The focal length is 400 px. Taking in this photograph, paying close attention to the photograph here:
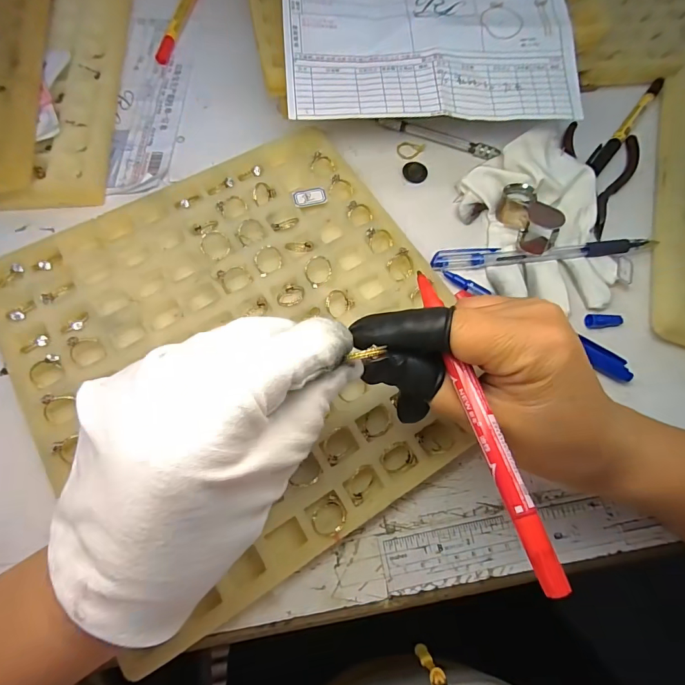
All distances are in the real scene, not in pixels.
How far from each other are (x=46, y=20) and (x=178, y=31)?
10.1 centimetres

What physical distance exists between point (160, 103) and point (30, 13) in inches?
4.32

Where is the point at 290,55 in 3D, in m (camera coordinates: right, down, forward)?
(-0.036, -0.198, 0.273)

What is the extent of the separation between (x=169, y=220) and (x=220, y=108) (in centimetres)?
12.9

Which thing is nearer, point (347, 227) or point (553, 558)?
point (553, 558)

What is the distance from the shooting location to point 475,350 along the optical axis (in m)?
0.149

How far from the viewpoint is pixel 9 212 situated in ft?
0.904

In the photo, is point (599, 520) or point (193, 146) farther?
point (193, 146)

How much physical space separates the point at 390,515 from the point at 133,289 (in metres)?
0.213

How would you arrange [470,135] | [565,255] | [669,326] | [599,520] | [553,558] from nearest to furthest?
[553,558], [599,520], [669,326], [565,255], [470,135]

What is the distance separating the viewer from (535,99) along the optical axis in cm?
28.0

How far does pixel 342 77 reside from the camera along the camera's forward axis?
27.4 cm

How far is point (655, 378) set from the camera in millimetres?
267

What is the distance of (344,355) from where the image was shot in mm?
152

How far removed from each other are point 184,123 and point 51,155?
10.1 centimetres

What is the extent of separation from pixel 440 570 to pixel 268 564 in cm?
9.5

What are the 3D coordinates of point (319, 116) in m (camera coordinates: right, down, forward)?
(-0.015, -0.152, 0.265)

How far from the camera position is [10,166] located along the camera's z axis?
265 mm

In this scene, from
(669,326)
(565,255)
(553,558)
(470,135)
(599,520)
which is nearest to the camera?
(553,558)

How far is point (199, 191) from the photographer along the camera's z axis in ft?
0.929

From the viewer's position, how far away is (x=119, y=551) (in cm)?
11.9

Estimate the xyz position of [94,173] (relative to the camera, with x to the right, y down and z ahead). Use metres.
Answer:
(-0.189, -0.129, 0.301)

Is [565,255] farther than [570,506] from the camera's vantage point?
Yes
